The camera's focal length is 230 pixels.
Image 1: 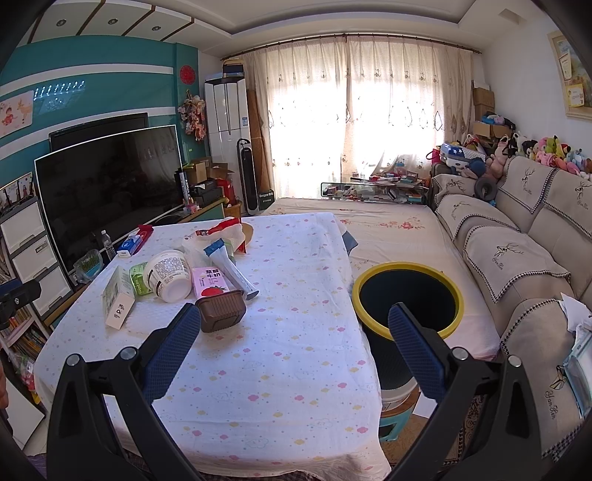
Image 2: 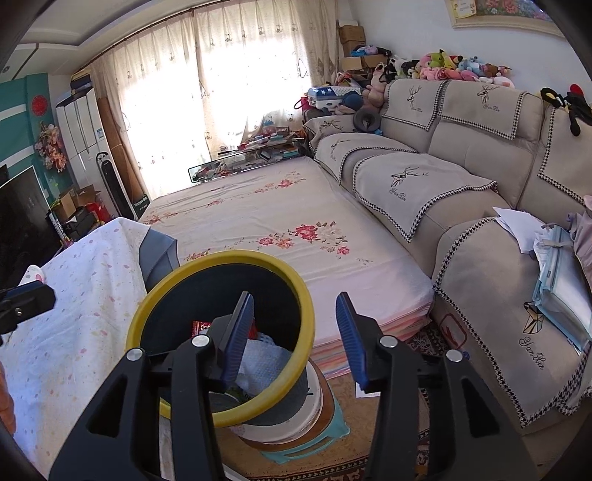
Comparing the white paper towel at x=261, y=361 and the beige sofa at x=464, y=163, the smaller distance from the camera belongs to the white paper towel.
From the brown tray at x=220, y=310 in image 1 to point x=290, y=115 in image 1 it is 115.3 inches.
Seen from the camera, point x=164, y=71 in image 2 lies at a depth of 67.2 inches.
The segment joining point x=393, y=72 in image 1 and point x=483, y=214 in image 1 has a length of 78.6 inches.
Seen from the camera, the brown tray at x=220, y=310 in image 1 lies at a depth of 10.2 inches.
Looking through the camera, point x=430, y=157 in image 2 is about 40.3 inches away.
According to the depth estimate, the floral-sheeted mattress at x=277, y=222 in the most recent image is 50.9 inches from the camera.
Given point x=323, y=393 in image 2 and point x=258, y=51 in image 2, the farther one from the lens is point x=258, y=51 in image 2.
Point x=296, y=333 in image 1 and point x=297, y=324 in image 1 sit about 0.7 inches from each other.
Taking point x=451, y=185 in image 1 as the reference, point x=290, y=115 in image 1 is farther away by 37.7 inches.
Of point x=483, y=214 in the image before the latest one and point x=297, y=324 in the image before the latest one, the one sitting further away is point x=483, y=214 in the image before the latest one.
